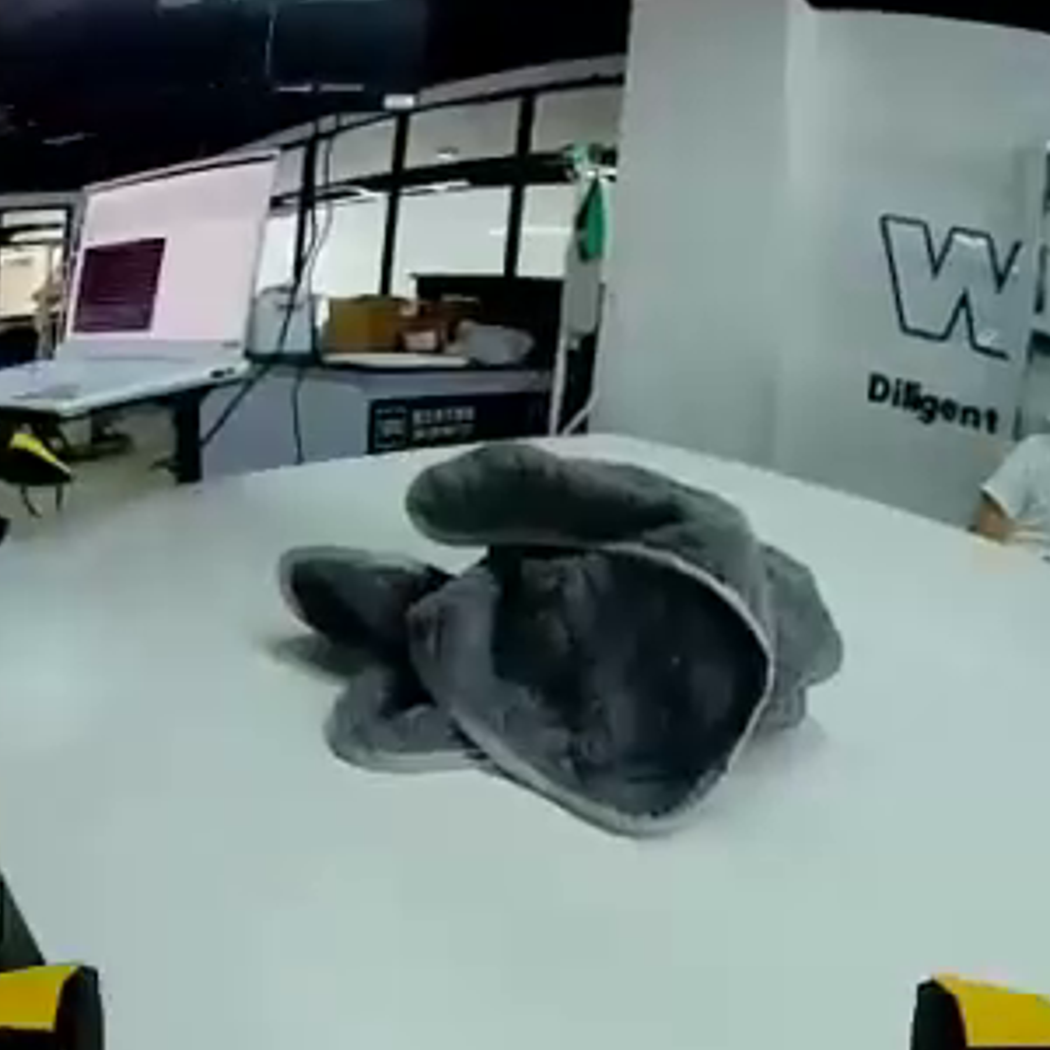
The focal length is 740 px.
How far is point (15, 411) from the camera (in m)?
0.540
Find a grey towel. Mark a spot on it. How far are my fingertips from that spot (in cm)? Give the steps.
Where the fingertips would meet: at (568, 931), depth ≈ 12.8 cm
Grey towel: at (624, 635), depth ≈ 33.4 cm
Ahead = object depth - fingertip depth = 33.4 - 12.8 = 20.6 cm
Right of the fingertips ≈ 4.2 cm
Down from the fingertips ≈ -5.3 cm
Straight-line distance = √(ahead² + right² + down²) = √(20.6² + 4.2² + (-5.3)²) = 21.7 cm
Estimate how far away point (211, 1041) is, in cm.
18.9
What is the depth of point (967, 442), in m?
2.235
